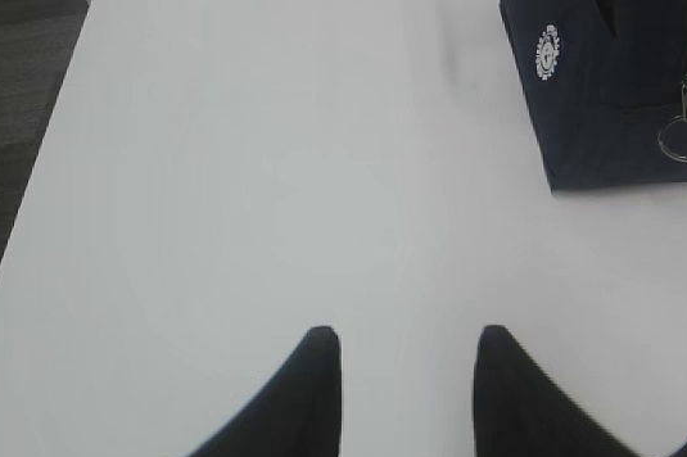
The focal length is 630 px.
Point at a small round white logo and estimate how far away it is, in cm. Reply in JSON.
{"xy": [550, 43], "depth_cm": 34.0}
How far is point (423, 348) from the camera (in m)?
0.309
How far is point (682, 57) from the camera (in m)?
0.278
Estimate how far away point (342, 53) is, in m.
0.455
